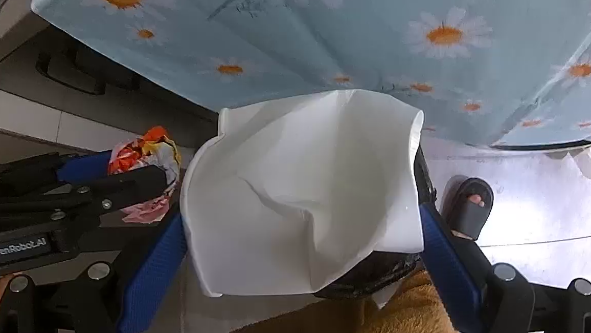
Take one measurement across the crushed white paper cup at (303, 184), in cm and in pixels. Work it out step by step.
True size ≈ 7.1 cm
Edge pixels: (296, 97), (313, 293)
Apparent size = √((313 − 296)² + (293 − 97)²) = 197 px
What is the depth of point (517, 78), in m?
0.208
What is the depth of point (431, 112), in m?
0.332
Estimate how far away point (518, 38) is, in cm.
15.5
